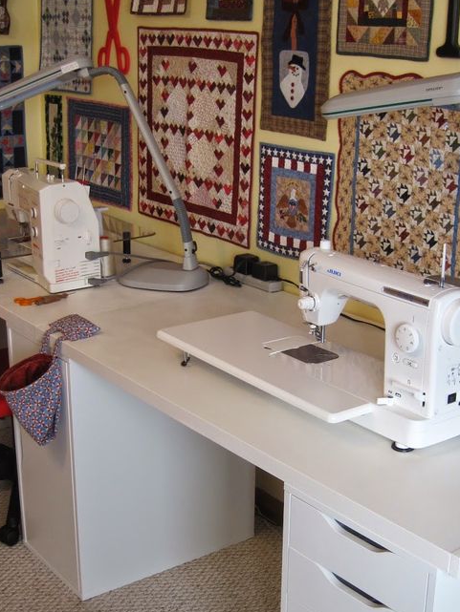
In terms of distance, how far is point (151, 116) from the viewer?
10.7 ft

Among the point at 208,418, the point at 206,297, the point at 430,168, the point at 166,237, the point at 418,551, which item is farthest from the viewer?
the point at 166,237

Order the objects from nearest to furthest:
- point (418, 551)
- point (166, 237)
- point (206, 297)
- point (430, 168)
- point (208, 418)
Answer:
point (418, 551)
point (208, 418)
point (430, 168)
point (206, 297)
point (166, 237)

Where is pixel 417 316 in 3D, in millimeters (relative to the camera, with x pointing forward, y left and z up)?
(1792, -332, -19)

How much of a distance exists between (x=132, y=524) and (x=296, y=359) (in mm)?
880

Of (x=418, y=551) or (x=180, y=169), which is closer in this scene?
(x=418, y=551)

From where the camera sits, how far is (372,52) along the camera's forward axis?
244 centimetres

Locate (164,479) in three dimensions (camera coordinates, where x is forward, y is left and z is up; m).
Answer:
(2.71, 0.18, -0.47)

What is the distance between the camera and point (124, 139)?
3.40 m

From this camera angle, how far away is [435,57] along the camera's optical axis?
2279 millimetres

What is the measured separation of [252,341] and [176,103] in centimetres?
120

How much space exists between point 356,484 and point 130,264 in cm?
146

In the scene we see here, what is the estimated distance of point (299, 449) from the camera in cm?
185

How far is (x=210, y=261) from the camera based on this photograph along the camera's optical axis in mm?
3128

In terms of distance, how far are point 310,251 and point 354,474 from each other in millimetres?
516

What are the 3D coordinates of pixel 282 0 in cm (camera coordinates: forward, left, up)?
(268, -14, 80)

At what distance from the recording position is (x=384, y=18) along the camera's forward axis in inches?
93.9

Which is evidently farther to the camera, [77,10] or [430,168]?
[77,10]

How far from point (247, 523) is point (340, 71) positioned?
131 centimetres

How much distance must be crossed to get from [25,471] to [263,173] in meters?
1.07

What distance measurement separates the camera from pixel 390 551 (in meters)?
1.66

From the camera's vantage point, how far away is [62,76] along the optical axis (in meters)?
2.68

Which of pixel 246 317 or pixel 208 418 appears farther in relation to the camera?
pixel 246 317
